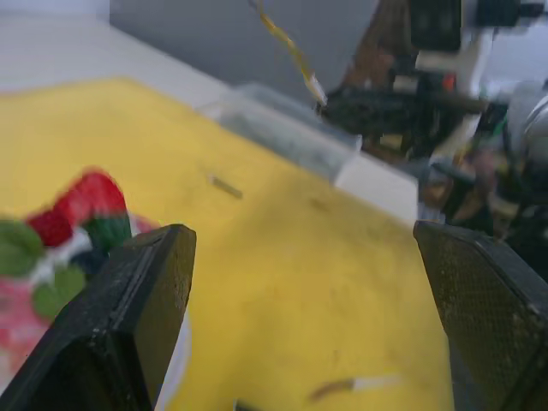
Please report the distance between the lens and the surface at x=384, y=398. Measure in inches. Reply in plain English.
The depth of the surface at x=384, y=398 is 9.0 inches.
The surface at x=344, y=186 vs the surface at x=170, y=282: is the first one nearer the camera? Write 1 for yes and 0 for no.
0
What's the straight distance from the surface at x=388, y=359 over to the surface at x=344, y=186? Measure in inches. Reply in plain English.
The surface at x=388, y=359 and the surface at x=344, y=186 sit about 12.2 inches from each other.
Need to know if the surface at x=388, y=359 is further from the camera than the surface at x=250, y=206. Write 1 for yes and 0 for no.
0
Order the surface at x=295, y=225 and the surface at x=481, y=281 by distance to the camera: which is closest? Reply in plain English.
When the surface at x=295, y=225 and the surface at x=481, y=281 are compared by distance to the camera, the closer is the surface at x=481, y=281.
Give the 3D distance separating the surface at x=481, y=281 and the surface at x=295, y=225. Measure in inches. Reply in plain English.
As the crow flies, the surface at x=481, y=281 to the surface at x=295, y=225 is 11.7 inches.
